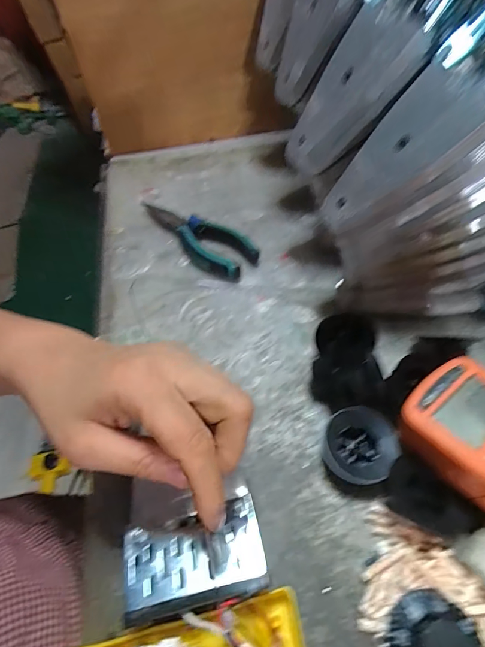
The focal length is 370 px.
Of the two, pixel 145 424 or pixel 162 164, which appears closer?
pixel 145 424

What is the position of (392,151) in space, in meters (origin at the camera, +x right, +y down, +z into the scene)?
(0.100, -0.115, 0.244)

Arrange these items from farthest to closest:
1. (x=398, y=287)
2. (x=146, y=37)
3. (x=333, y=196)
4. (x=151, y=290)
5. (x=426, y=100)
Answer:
1. (x=146, y=37)
2. (x=151, y=290)
3. (x=398, y=287)
4. (x=333, y=196)
5. (x=426, y=100)

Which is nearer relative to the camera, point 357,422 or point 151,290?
point 357,422

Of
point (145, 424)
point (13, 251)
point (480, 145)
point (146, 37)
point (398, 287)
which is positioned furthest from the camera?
point (13, 251)

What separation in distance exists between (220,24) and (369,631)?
55.0 centimetres

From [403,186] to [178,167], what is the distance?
1.115 feet

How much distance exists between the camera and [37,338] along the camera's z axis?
0.699ft

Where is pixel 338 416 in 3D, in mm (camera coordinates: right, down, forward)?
(67, 66, 258)

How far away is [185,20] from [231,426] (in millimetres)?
462

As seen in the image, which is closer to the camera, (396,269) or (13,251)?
(396,269)

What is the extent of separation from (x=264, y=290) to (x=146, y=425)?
219 millimetres

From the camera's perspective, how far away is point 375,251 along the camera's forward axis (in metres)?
0.276

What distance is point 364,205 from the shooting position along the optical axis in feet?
0.817

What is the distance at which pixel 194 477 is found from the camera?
0.533 ft

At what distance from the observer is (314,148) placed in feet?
0.957

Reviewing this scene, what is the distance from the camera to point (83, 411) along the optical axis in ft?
0.553

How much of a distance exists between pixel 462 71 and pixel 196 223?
0.257 metres

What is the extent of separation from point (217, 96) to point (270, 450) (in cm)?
46.5

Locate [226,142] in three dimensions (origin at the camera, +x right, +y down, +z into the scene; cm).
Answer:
(-2.3, -25.2, 51.1)

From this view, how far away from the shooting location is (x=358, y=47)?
0.270 meters

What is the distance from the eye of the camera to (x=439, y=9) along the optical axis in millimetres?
224

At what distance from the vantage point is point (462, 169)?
8.70 inches
